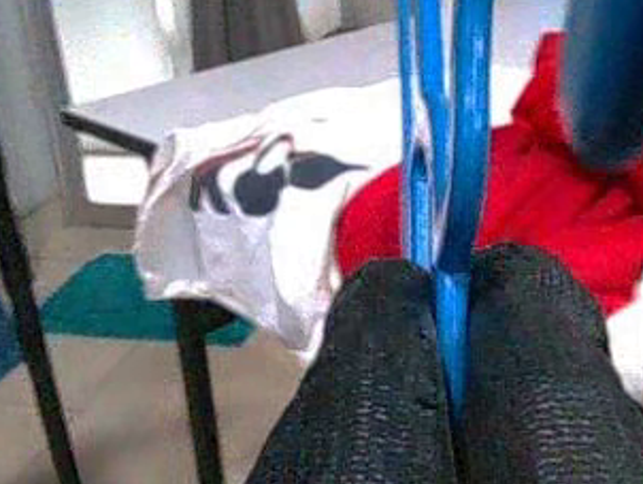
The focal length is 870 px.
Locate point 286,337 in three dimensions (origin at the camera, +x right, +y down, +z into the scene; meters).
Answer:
(-0.021, 0.058, 0.530)

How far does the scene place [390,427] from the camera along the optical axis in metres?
0.065

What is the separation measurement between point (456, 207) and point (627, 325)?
1.010ft

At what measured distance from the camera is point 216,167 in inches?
23.49

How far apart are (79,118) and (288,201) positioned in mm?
322

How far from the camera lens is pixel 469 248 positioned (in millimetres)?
85

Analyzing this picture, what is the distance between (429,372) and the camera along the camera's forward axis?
73 mm

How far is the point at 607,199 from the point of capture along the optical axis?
431 millimetres

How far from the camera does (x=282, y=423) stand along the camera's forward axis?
0.233 ft

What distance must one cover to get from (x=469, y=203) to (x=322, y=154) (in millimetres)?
529

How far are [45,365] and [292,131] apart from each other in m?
0.405

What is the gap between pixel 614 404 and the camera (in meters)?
0.066

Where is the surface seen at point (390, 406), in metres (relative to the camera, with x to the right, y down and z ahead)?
(0.005, 0.013, 0.067)

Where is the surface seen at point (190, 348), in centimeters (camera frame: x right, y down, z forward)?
(-13.2, 10.7, 88.8)

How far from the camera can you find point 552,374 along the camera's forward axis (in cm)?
6.9

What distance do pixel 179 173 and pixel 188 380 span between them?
0.352 metres

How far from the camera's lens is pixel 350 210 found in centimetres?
49.9
